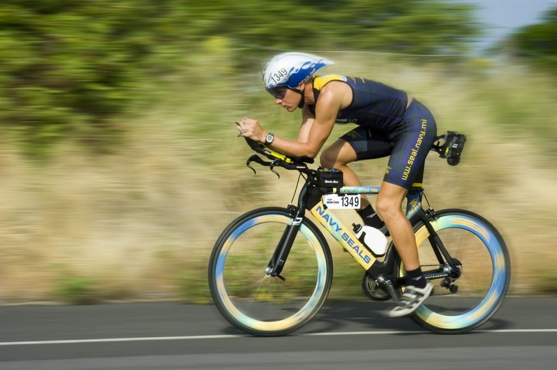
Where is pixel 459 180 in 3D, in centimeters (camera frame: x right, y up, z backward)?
(205, 6, -1634)

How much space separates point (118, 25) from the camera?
17.6 m

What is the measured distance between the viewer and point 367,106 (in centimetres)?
1038

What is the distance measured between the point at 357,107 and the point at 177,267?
422 cm

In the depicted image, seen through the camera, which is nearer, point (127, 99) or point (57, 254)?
point (57, 254)

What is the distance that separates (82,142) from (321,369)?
808cm

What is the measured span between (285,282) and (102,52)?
6.96m

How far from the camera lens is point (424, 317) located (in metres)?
10.9

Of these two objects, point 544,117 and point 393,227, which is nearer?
point 393,227

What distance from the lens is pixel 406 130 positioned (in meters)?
10.6

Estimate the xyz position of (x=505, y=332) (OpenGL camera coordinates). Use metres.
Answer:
(1.71, -1.11, -10.91)

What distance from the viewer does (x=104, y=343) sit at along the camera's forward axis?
33.9 ft

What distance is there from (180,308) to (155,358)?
2728mm

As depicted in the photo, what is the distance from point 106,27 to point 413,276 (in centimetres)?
780

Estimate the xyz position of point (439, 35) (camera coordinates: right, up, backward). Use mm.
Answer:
(2084, 1947, -18781)

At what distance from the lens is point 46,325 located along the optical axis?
11273 mm

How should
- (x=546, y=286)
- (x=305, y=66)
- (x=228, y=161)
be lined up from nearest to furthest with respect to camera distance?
(x=305, y=66)
(x=546, y=286)
(x=228, y=161)

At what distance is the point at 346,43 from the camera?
18.5 m

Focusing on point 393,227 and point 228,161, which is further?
point 228,161

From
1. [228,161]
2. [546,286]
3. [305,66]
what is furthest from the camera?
[228,161]

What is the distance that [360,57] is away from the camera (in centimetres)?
1833

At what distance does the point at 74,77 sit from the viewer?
16.9 meters

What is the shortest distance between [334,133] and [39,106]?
3433 millimetres
